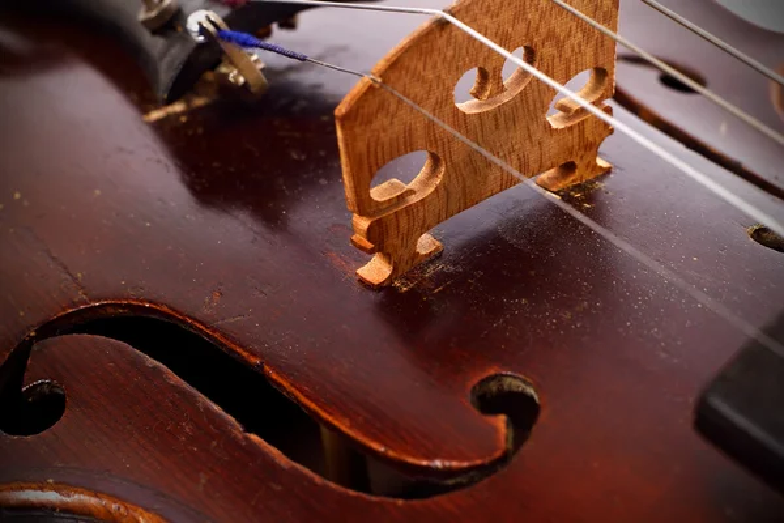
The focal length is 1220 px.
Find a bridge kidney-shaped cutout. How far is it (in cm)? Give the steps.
Position in the image: (491, 85)
Edges: (456, 105), (535, 60)
Span in the image = √((535 − 456)² + (105 − 60)²) = 91 px
Physical span ≈ 1.2 cm
Depth = focal length × physical span ÷ span in the image = 1220 × 1.2 ÷ 91 = 16.1 cm
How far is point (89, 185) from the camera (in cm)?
19.6
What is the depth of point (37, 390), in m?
0.163
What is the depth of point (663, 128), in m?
0.195
